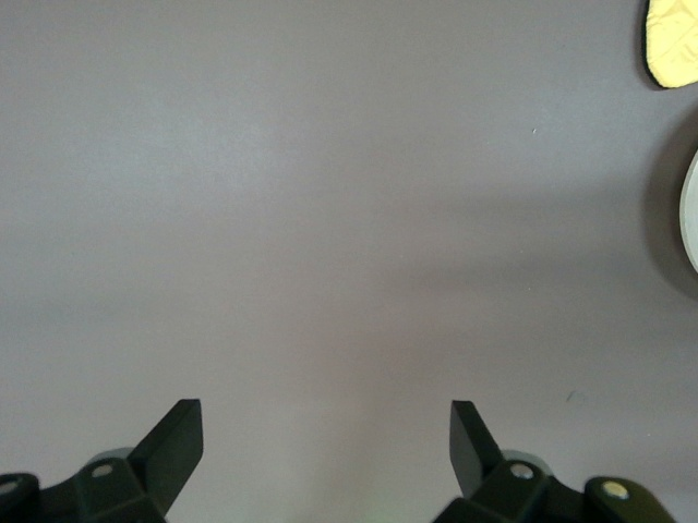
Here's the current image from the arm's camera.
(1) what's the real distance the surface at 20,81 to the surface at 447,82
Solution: ~0.522 metres
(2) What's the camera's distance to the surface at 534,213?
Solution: ~0.549 metres
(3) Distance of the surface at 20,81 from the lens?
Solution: ~0.513 metres
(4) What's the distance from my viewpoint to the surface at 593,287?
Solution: ~0.571 metres
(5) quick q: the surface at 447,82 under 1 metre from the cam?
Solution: Yes
